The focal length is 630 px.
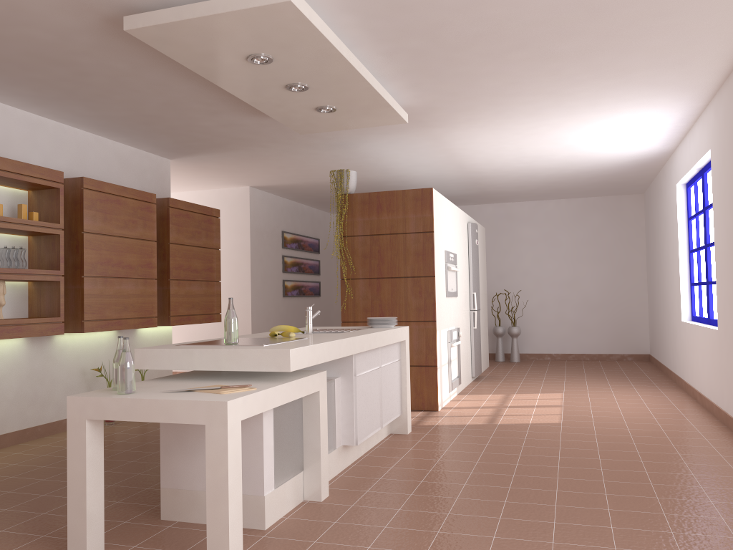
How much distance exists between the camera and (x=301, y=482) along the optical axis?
10.5ft

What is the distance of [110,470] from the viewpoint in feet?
12.7

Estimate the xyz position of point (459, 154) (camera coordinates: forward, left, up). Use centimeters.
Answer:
(662, -97, 126)

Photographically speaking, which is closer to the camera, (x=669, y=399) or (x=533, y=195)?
(x=669, y=399)

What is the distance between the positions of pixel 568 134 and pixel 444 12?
9.74ft

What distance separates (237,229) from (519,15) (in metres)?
5.53

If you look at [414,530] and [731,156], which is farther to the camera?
[731,156]

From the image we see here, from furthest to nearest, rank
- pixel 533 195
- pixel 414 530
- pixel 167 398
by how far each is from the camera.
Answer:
pixel 533 195 > pixel 414 530 > pixel 167 398

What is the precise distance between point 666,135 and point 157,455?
5.25m

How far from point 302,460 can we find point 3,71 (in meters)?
3.07

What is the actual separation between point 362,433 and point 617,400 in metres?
3.24

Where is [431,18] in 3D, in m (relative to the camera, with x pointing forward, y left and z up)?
(3.38, -0.34, 1.37)

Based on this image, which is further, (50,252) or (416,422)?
(416,422)

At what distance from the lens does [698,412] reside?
209 inches

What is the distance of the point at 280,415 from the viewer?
118 inches

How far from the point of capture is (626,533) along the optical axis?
105 inches

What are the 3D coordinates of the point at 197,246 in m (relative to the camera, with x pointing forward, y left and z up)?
(6.39, 1.70, 0.28)

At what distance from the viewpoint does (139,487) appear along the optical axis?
3.51m

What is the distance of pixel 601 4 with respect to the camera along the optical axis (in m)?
3.26

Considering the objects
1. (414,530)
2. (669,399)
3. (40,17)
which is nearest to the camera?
(414,530)

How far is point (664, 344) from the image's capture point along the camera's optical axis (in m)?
7.90

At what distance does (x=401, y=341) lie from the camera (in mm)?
4751

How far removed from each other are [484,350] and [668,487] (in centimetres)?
539
